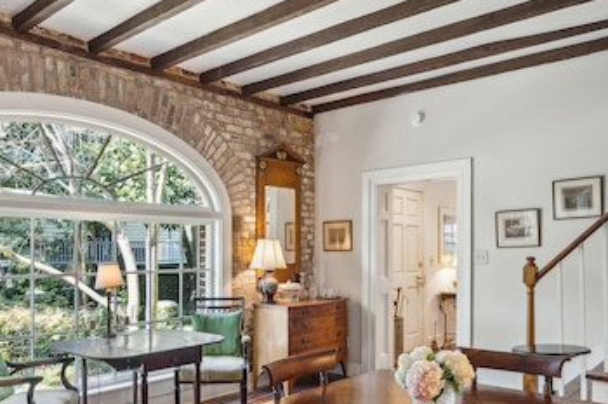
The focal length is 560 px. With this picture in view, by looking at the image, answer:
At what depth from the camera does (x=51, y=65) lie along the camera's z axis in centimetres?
410

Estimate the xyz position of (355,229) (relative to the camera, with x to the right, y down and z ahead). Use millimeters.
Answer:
(530, 302, 5766)

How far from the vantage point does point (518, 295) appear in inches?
183

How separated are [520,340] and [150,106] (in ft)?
12.0

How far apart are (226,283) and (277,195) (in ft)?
3.72

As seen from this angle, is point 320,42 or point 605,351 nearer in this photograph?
point 605,351

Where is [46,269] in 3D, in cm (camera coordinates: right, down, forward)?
(-187, 50, 400)

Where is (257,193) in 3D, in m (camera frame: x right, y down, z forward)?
(-0.45, -0.07, 5.49)

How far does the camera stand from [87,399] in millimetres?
3934

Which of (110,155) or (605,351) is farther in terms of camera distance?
(110,155)

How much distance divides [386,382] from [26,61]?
3256 millimetres

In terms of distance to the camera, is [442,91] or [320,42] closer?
[320,42]

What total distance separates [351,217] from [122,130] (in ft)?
8.06

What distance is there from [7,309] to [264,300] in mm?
2172

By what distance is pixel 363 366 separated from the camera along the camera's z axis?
560 centimetres

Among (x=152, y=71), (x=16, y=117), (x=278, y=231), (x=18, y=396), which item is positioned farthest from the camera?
(x=278, y=231)

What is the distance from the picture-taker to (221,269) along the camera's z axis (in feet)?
16.8

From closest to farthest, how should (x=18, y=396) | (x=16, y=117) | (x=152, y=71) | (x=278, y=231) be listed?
(x=18, y=396)
(x=16, y=117)
(x=152, y=71)
(x=278, y=231)

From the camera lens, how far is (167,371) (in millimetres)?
4631

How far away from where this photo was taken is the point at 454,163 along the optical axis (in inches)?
201

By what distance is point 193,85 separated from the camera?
503 centimetres

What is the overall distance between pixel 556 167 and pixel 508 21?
53.3 inches

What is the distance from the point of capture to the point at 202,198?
5144 millimetres
